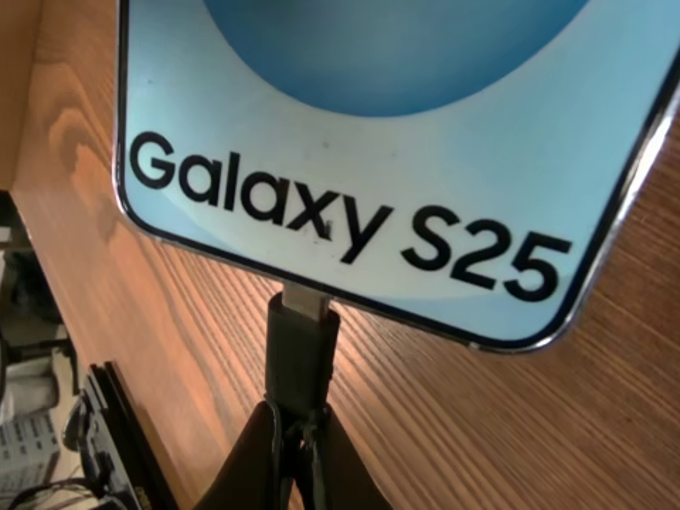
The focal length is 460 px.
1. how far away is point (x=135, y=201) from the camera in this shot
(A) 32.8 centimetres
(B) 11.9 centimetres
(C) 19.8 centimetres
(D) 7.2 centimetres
D
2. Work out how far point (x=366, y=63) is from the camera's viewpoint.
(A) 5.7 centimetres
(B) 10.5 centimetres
A
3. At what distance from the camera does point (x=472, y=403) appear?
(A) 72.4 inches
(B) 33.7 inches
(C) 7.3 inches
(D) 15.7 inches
C
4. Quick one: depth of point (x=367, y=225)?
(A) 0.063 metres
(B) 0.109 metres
A
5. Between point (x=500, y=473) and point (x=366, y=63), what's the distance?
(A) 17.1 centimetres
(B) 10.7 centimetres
A
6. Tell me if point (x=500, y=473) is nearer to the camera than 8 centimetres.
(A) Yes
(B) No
B
